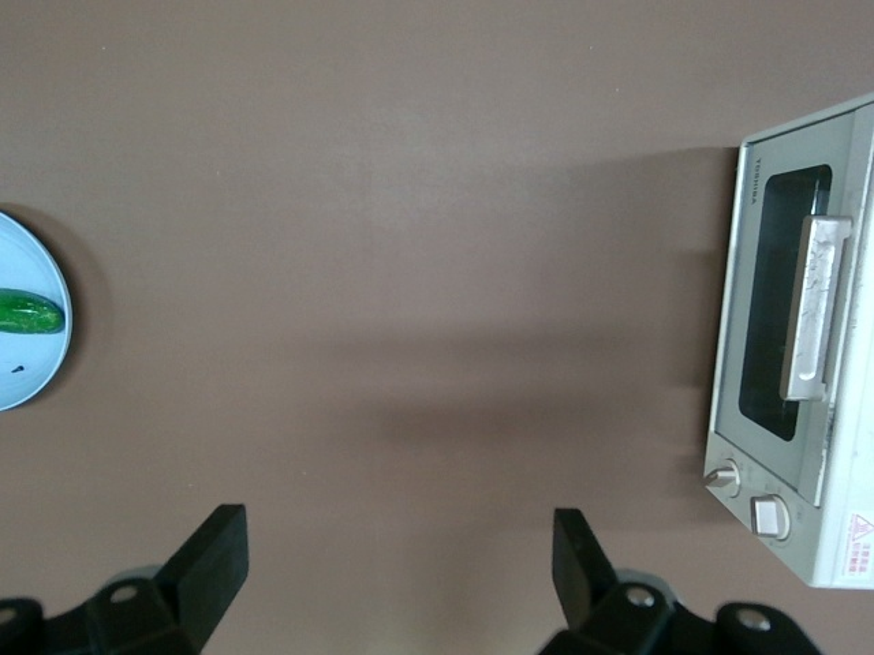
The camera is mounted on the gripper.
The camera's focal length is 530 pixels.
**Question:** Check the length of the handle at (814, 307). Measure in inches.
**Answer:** Approx. 5.2 in

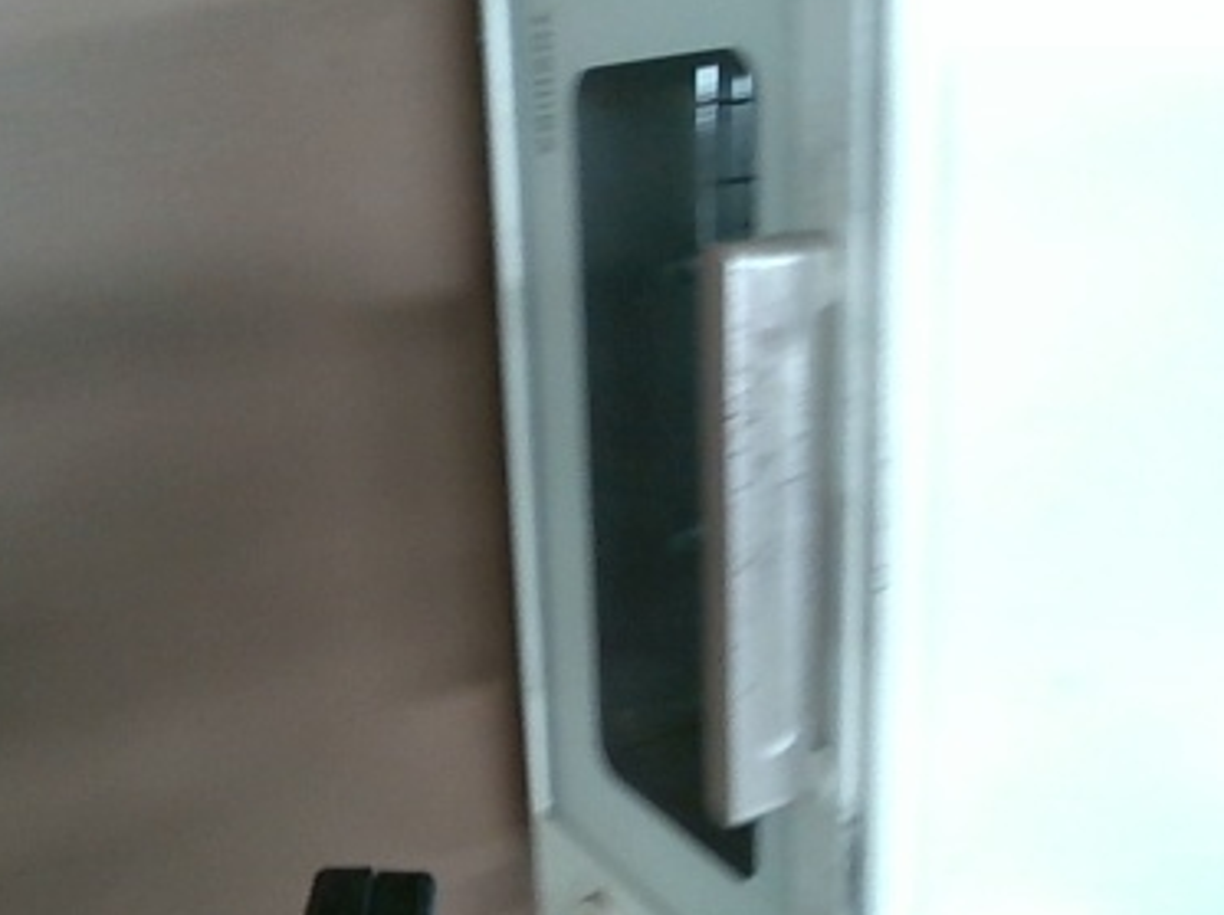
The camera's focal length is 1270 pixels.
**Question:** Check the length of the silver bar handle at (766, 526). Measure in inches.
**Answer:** Approx. 5.2 in

